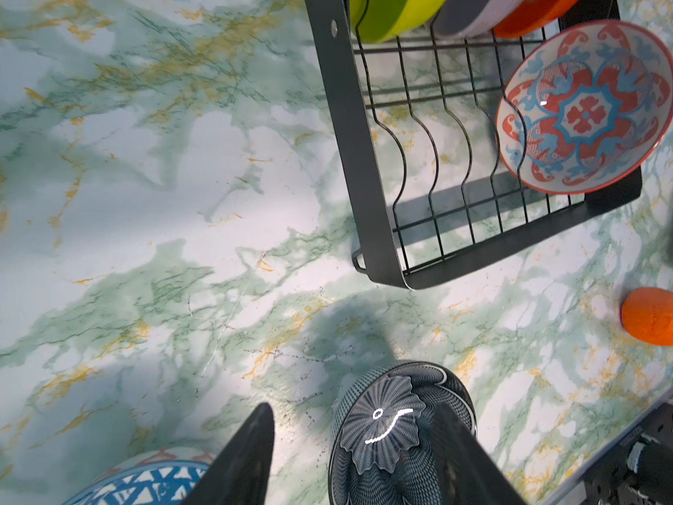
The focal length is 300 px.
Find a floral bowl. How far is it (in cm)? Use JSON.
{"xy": [592, 89], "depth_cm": 26.3}
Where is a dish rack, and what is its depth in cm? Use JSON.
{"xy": [447, 213], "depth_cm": 27.0}
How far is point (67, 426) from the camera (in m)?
0.177
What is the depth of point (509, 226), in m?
0.314
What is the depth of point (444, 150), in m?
0.280
